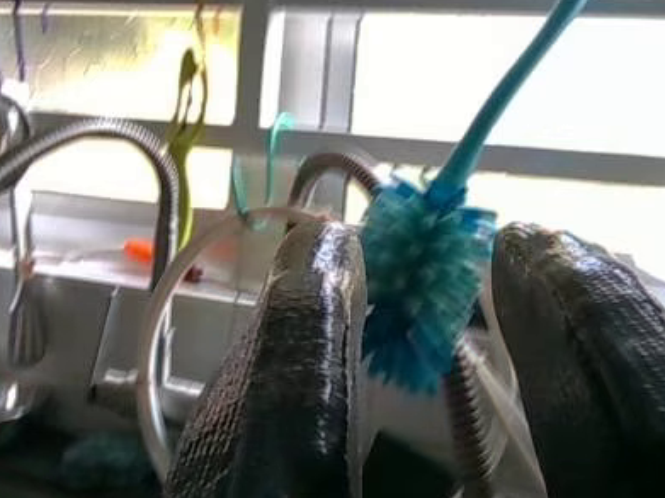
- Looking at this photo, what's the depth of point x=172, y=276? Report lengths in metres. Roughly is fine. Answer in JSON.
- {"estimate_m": 0.48}
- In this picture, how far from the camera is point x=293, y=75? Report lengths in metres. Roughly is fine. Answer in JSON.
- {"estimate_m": 0.51}
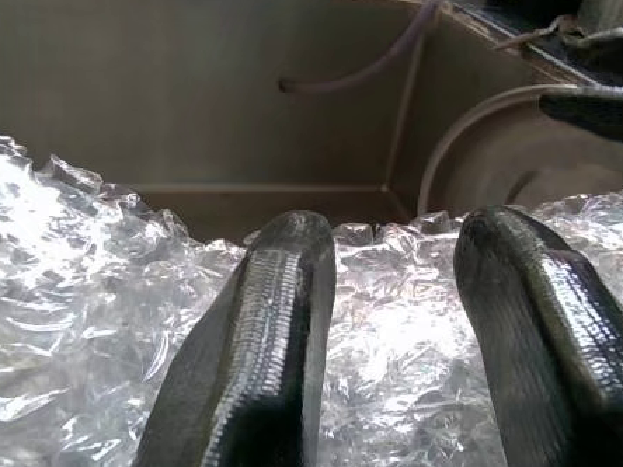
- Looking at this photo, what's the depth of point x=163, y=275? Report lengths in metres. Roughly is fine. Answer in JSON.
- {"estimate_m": 0.11}
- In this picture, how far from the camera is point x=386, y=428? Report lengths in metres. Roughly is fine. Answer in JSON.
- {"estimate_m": 0.10}
